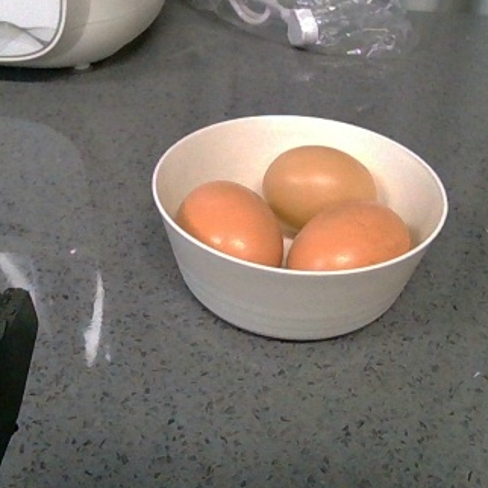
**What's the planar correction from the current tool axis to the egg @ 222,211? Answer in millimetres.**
left by 8, down by 64

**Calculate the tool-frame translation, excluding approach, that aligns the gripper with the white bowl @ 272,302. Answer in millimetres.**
right by 10, down by 80

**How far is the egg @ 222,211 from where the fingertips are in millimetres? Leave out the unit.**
140

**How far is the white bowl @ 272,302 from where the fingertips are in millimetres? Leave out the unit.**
121

